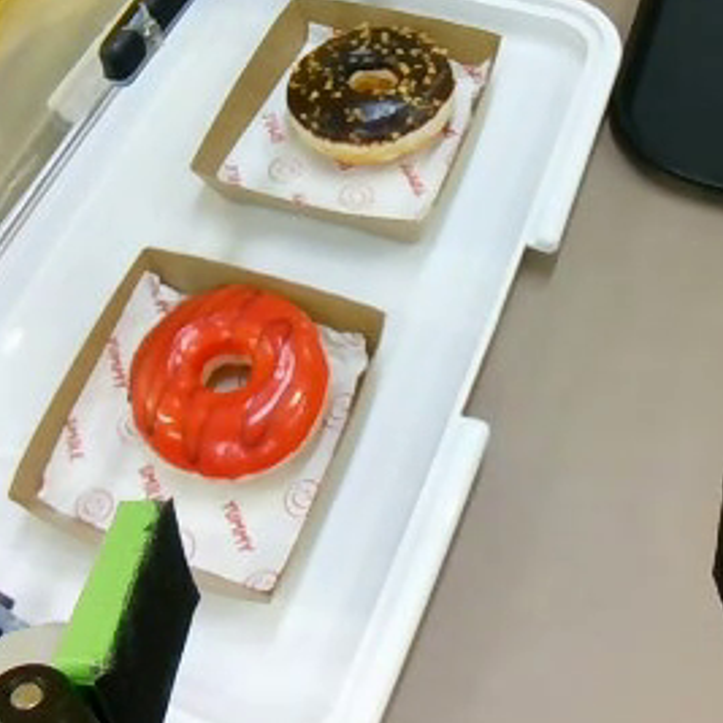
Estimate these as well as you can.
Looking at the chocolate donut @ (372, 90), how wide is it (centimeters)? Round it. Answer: 9 centimeters
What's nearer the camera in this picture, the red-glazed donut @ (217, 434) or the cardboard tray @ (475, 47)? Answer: the red-glazed donut
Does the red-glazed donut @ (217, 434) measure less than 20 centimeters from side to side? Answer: yes
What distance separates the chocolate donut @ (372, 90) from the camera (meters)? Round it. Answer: 0.53 meters
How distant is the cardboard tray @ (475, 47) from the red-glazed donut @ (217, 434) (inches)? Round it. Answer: 11 inches
